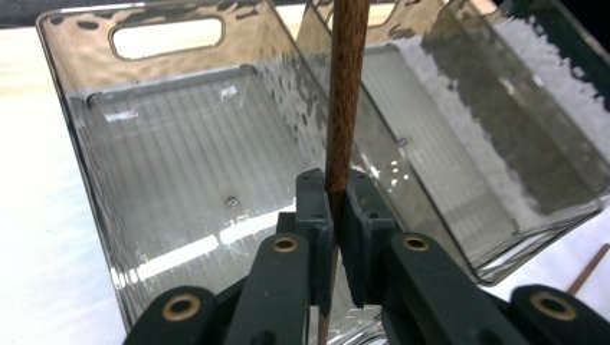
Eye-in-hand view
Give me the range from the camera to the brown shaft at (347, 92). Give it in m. 0.074 meters.
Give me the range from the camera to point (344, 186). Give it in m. 0.092 meters.
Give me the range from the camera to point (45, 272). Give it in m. 0.193 meters.
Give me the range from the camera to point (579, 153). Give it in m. 0.283 meters.
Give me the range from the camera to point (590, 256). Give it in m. 0.323 meters.
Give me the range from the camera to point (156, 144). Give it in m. 0.247 meters.
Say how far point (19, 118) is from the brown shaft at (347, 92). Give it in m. 0.271 meters.
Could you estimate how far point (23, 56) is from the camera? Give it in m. 0.251 meters.
